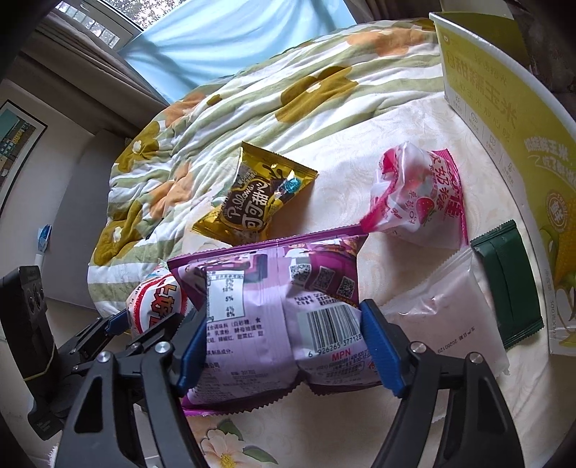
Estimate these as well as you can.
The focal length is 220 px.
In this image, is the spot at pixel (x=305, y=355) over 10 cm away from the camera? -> no
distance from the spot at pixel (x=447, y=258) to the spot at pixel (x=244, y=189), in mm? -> Around 189 mm, point to point.
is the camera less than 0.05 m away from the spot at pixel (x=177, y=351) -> no
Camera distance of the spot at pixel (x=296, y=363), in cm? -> Close to 8.1 cm.
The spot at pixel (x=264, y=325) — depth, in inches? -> Somewhere near 3.3 in.
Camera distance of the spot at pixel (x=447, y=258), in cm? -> Close to 14.5 cm.
